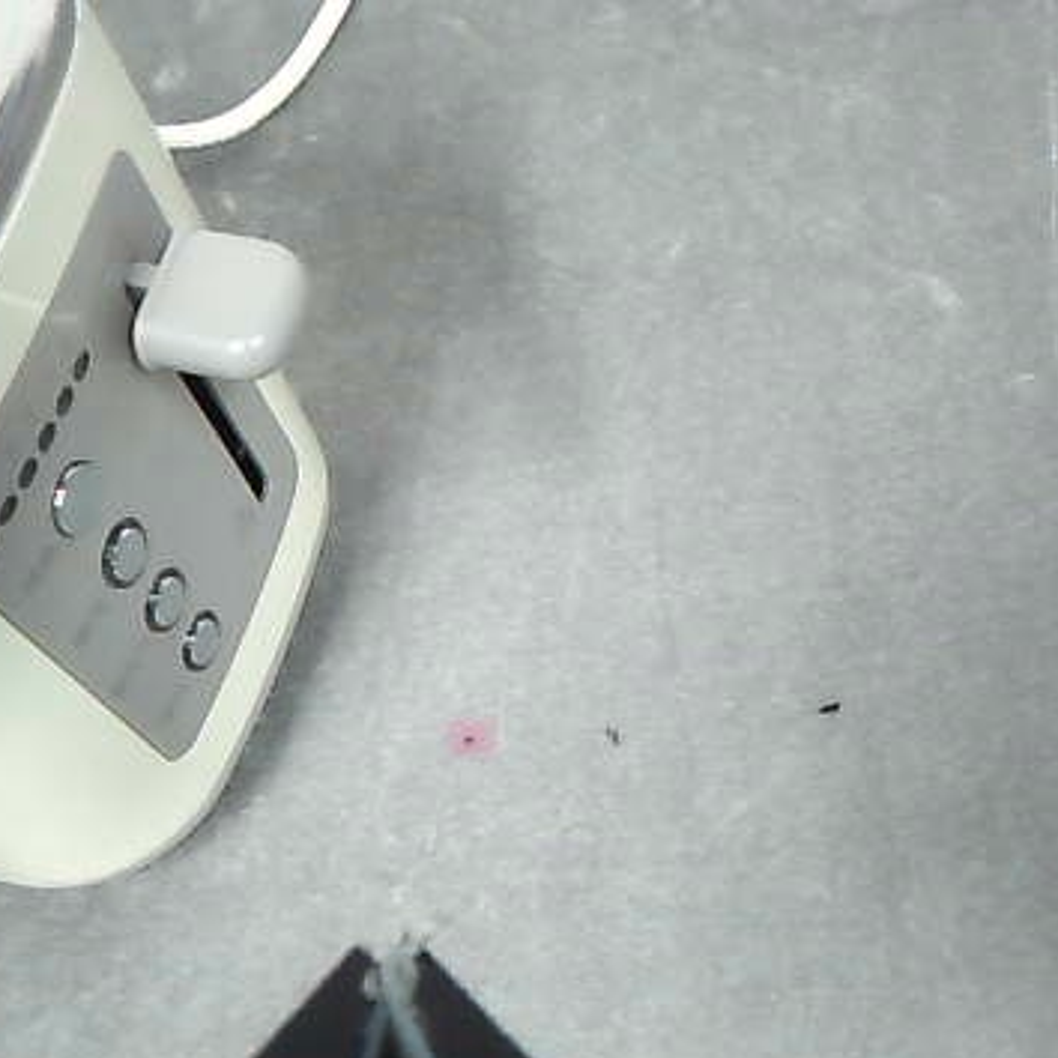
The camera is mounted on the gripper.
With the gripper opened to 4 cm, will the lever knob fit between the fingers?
yes

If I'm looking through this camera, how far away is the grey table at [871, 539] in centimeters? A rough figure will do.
34 cm

